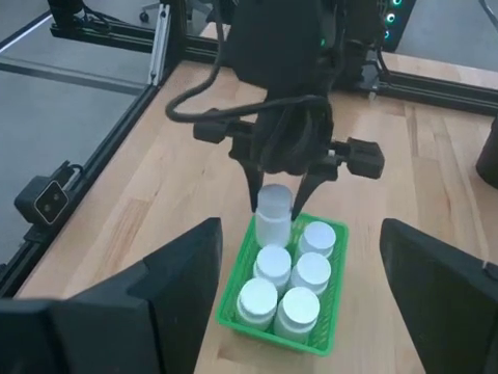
the basket at pixel 317,346 side relative to gripper (left/right)	right
jaw tips to the bottle at pixel 297,313 forward along the gripper's axis (centimetres)	15.7
remaining stroke from fingertips to the basket at pixel 317,346 (centimetres)	14.9
the basket at pixel 317,346 up/down from approach axis (gripper frame) (centimetres; count up as positive)	-19.8
the bottle at pixel 297,313 offset above or below gripper aim (wrist camera) (centimetres; use signs: + is up)	-16.6
